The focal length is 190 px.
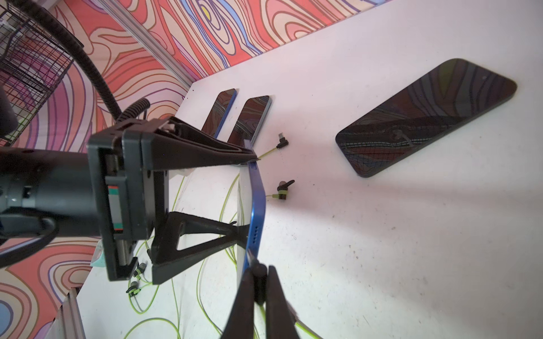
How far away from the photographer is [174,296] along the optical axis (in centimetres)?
30.2

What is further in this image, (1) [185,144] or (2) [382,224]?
(2) [382,224]

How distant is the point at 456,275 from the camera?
0.487 ft

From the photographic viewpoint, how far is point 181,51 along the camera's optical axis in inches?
26.21

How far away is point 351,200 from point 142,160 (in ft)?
0.672

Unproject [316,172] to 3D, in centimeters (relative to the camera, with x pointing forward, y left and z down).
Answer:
(25.8, -7.3, 0.4)

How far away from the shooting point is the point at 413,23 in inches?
10.91

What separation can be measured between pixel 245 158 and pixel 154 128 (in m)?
0.065

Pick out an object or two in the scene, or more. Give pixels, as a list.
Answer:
- stiff plug (254, 262)

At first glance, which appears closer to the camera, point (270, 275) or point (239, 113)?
point (270, 275)

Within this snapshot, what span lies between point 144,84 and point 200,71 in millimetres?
198

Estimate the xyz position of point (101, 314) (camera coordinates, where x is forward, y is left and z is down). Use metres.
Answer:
(0.399, 0.338, 0.285)

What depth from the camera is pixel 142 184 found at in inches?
4.64

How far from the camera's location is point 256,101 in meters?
0.401

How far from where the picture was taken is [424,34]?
0.852 feet

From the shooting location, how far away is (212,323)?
24.6 cm

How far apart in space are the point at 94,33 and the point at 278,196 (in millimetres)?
709

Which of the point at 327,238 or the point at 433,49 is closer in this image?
the point at 327,238
